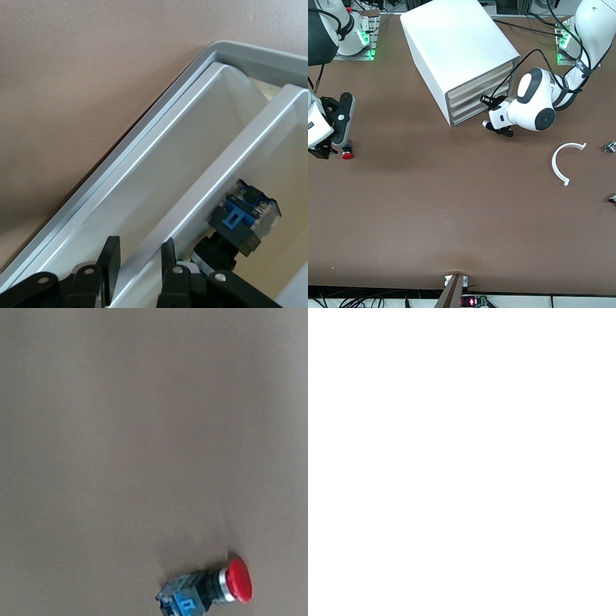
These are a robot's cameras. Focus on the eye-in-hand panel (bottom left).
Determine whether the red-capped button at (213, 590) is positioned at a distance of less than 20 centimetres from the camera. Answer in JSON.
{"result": false}
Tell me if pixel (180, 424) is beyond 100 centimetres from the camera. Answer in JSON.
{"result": false}
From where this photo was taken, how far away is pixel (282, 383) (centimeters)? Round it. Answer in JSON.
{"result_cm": 45}
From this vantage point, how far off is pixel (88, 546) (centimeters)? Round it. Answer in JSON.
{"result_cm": 53}
